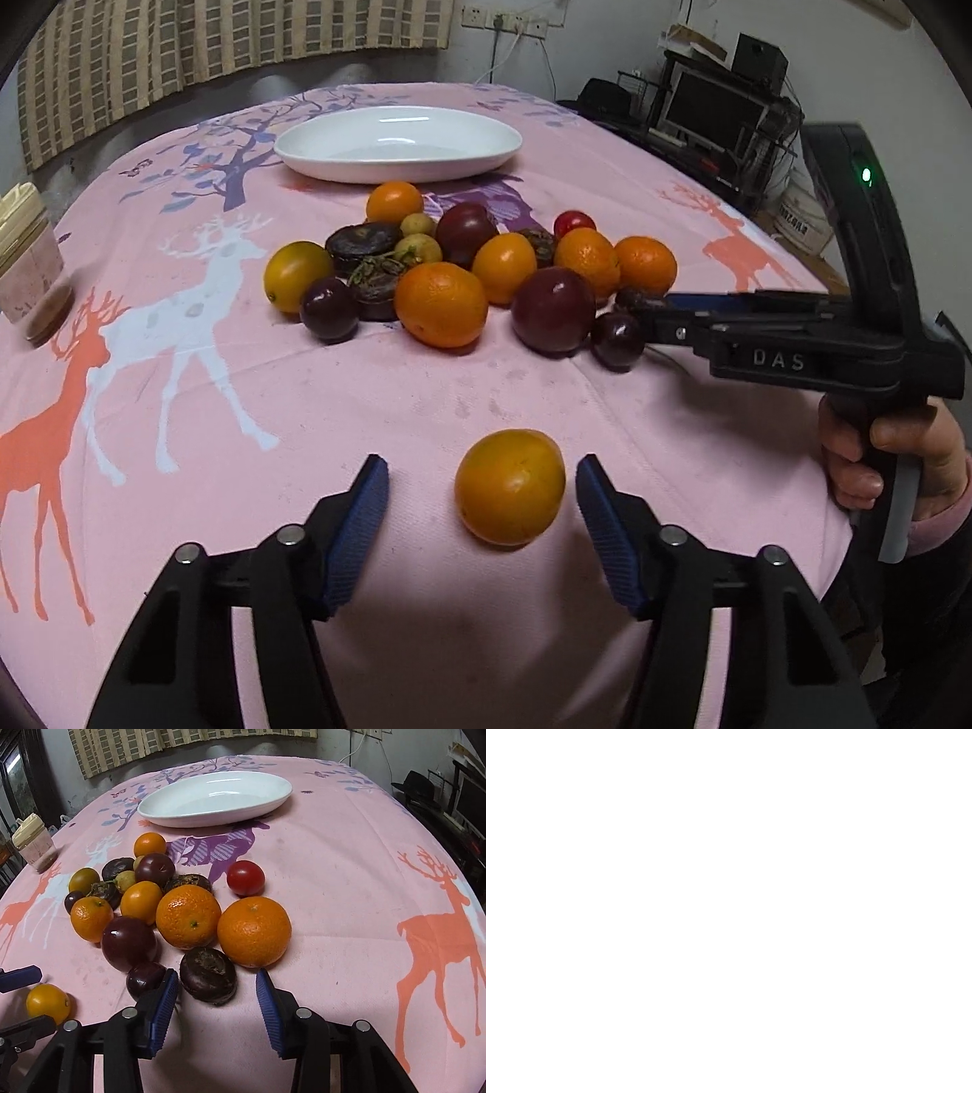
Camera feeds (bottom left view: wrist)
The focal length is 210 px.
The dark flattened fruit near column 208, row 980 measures 35 mm across.
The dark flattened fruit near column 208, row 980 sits 109 mm from the camera.
